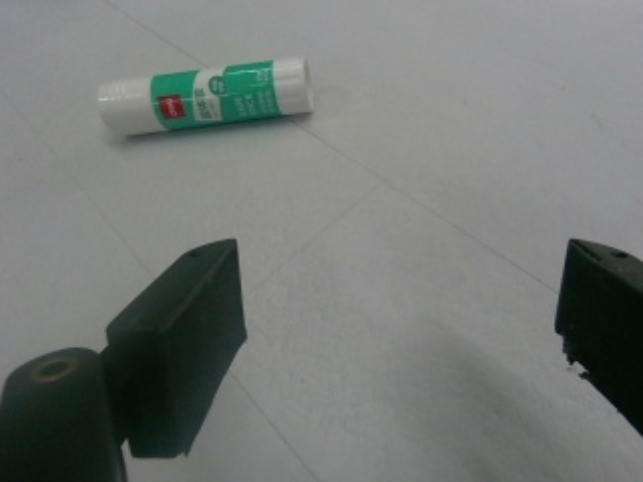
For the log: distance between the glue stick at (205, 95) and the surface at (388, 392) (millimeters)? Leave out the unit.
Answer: 150
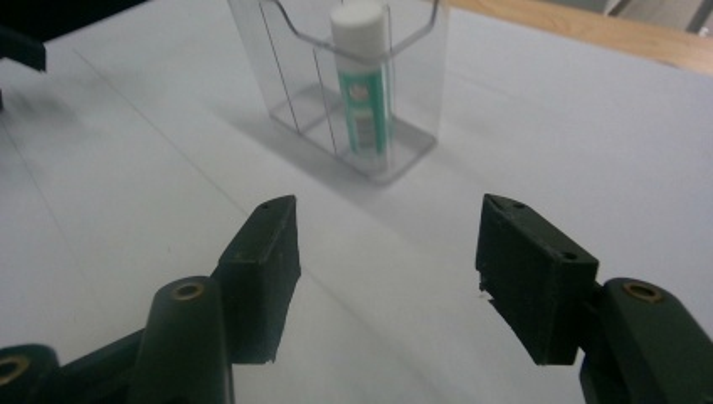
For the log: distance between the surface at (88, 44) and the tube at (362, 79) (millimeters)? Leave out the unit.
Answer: 408
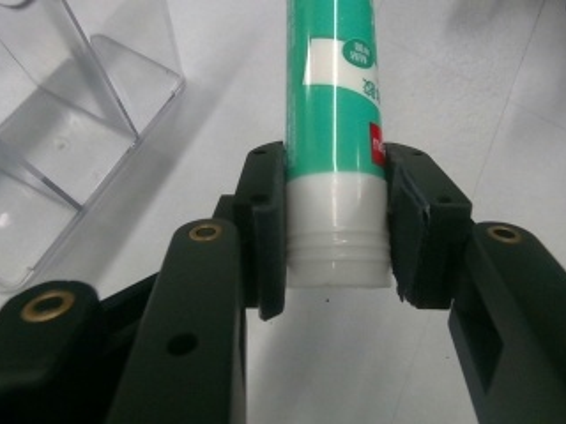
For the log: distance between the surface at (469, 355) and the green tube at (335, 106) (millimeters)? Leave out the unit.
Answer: 57
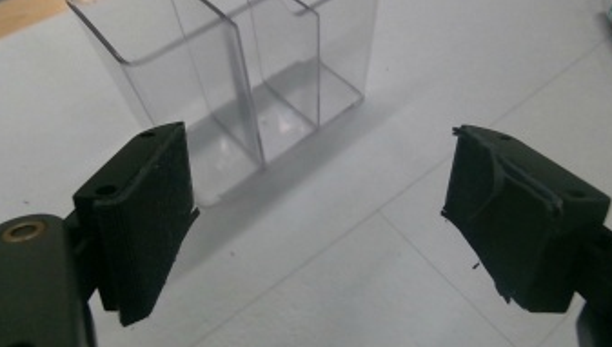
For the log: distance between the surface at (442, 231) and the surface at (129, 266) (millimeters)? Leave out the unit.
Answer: 162
